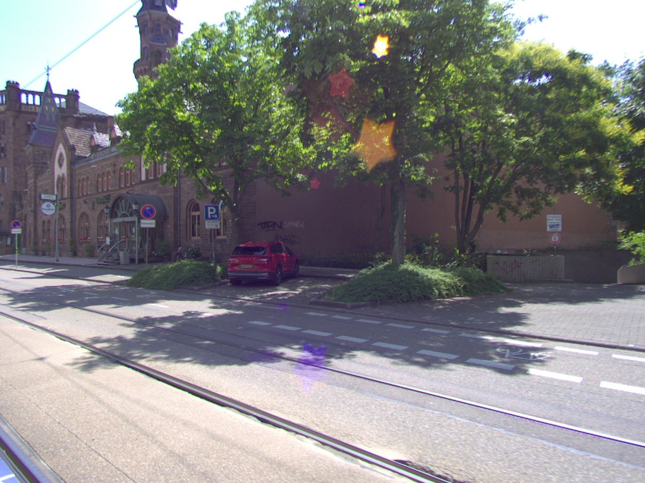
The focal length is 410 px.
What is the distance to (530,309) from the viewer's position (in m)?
9.36

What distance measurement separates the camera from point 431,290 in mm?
10783

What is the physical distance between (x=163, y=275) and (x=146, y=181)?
14.6 meters

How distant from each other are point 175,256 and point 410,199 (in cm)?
1494

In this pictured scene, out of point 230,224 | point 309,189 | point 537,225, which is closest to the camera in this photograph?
point 309,189

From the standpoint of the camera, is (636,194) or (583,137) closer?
(583,137)

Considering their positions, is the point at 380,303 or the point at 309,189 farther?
the point at 309,189

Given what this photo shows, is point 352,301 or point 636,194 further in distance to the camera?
point 636,194

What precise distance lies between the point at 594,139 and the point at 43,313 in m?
18.4

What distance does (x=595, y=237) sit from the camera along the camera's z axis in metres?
34.6

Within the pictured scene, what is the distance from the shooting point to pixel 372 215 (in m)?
25.2

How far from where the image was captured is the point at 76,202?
35191mm

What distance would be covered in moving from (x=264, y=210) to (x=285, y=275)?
7.38m

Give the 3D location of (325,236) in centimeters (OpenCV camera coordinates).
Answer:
(18, -27, 2384)

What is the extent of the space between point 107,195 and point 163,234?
344 inches

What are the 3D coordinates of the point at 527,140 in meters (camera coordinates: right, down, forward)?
(6.30, -3.04, 12.99)

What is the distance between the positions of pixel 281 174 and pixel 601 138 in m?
12.0

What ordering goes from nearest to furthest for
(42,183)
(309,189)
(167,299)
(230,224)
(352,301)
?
(352,301) < (167,299) < (309,189) < (230,224) < (42,183)

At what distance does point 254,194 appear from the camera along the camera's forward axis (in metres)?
21.9

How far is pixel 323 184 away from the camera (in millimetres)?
23784

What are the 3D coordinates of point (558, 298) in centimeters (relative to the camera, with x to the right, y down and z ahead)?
(602, 142, 1081)

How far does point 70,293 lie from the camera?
41.6 feet

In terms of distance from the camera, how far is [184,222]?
24.7 metres
